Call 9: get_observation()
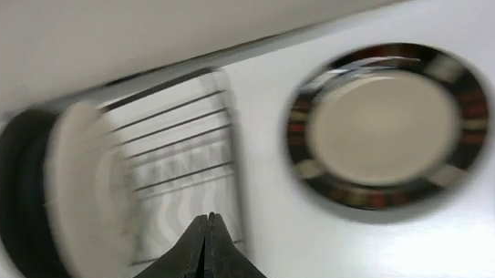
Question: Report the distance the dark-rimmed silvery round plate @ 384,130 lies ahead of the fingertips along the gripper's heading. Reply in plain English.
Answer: Still 228 millimetres.

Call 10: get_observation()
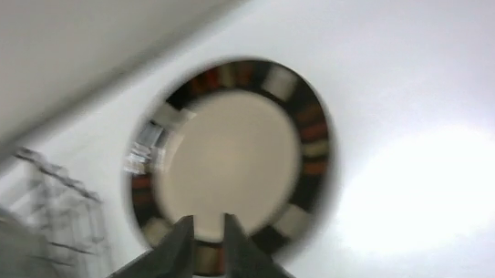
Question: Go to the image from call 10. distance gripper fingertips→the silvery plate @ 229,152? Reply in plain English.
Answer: 222 millimetres from the fingertips.

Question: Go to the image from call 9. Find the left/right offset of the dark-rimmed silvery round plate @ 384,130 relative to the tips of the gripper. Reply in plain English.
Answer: Roughly 195 millimetres right for the dark-rimmed silvery round plate @ 384,130.

